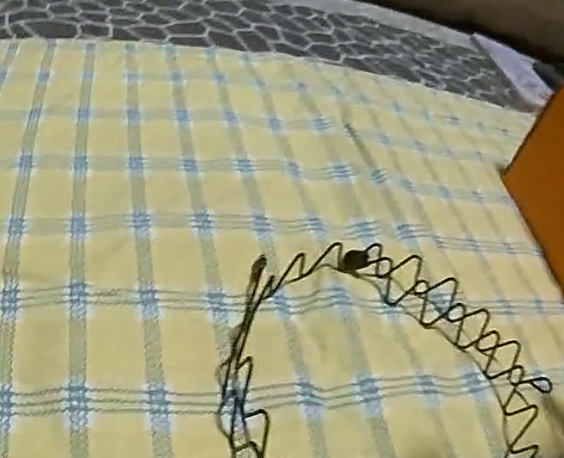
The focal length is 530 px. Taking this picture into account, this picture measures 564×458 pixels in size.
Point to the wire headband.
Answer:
(354,406)

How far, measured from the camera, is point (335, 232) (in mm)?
271

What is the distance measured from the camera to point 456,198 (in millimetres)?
339

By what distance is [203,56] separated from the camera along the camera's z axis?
1.223 feet

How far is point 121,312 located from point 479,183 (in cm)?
26.7

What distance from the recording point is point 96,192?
0.247 metres

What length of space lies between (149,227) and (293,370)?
3.66 inches

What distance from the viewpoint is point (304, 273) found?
0.802 ft

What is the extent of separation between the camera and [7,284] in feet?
0.641

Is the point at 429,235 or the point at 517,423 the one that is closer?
the point at 517,423

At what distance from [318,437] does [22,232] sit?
6.04 inches

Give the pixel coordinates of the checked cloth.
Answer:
(9, 303)

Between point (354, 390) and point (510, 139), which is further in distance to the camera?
point (510, 139)

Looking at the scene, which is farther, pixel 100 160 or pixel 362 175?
pixel 362 175

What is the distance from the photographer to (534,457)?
20.7cm

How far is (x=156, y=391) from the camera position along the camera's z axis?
0.181 meters

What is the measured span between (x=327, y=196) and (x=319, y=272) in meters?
0.058

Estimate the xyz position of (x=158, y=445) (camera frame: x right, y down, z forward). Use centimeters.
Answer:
(-4.2, 7.3, 16.7)

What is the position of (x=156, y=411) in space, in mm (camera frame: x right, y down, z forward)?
(-45, 63, 176)
